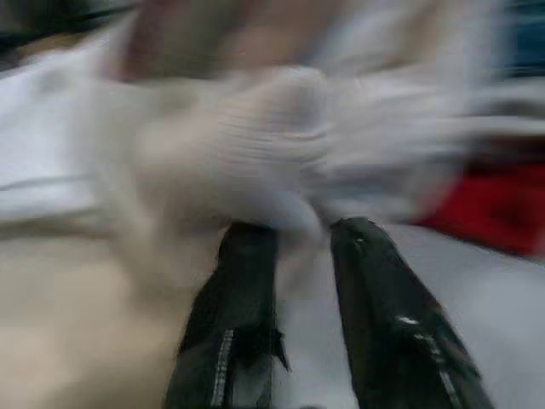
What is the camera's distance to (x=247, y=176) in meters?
0.071

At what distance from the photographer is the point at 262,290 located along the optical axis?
0.067m

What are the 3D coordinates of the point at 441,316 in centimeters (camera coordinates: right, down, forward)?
(3.0, 1.9, 6.2)

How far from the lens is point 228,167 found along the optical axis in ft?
0.231

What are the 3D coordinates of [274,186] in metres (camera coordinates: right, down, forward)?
(0.000, -0.005, 0.075)

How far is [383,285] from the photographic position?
6.7 centimetres

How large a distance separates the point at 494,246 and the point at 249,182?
0.565ft

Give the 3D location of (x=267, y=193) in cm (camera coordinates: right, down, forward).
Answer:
(-0.2, -0.3, 7.4)

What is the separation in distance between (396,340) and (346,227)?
0.090 feet

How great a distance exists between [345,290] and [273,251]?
0.061ft

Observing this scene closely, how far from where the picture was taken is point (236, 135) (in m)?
0.069

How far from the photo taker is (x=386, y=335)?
0.061 meters

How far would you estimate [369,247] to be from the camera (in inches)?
3.01

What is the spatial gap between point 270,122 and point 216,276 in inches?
1.30

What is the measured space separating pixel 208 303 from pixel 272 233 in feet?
0.068

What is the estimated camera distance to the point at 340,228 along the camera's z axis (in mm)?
80

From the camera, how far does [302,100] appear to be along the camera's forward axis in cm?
7.2
